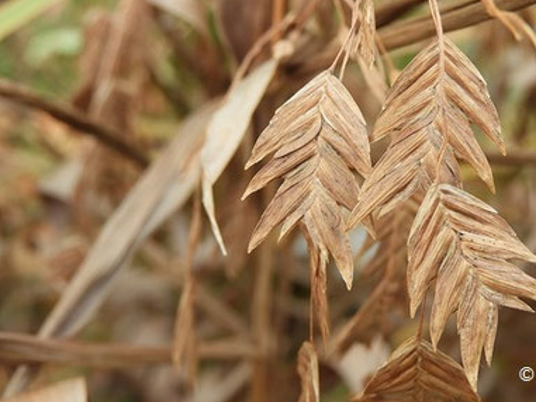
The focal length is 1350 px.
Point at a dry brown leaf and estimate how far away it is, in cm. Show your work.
Position in the image: (127, 229)
Edges: (11, 392), (214, 106)
Span in the image = √((214 − 11)² + (392 − 106)²) = 351 px
True span ≈ 5.5 cm
Distance = focal length × true span ÷ span in the image = 1350 × 5.5 ÷ 351 = 21.2 cm
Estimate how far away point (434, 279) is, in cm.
15.1
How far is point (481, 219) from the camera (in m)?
0.15
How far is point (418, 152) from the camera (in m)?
0.15
